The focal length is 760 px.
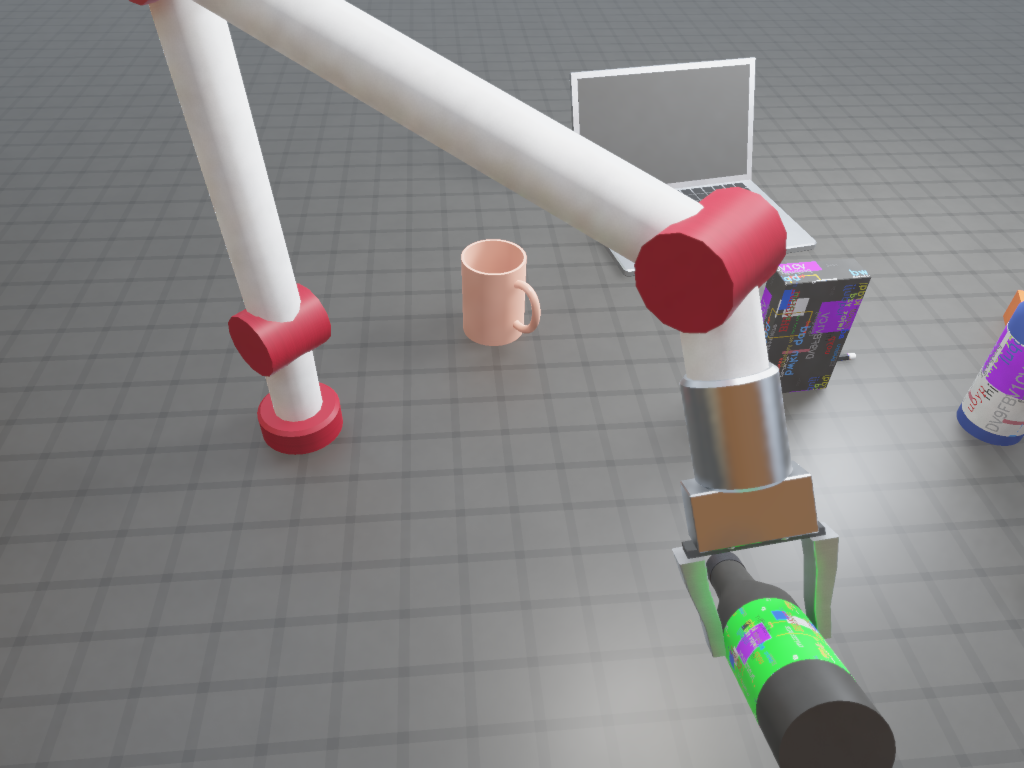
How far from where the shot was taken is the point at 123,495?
756 mm

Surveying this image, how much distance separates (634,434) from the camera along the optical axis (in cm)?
83.4

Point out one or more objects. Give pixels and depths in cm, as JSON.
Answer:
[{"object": "box", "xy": [810, 318], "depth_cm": 81.4}, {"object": "bottle", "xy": [794, 678], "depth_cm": 41.4}]

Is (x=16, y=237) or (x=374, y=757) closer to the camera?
(x=374, y=757)

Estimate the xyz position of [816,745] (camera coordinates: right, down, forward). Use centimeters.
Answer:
(15.7, 18.7, 39.2)

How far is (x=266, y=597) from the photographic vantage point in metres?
0.675

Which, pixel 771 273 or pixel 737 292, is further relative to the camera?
pixel 771 273

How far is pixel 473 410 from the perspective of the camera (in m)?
0.856

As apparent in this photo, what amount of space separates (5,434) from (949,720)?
0.940 m

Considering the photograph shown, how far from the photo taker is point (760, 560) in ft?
2.347

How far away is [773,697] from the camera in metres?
0.415

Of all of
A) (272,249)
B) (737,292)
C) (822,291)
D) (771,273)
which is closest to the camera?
(737,292)

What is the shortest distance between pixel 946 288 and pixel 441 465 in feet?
2.489

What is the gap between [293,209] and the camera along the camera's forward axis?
3.859ft

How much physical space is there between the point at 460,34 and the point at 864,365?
130.1cm

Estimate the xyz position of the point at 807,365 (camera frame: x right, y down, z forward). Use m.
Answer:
(0.336, -0.021, 0.863)

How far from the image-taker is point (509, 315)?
3.007 ft

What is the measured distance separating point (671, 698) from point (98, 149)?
1278 millimetres
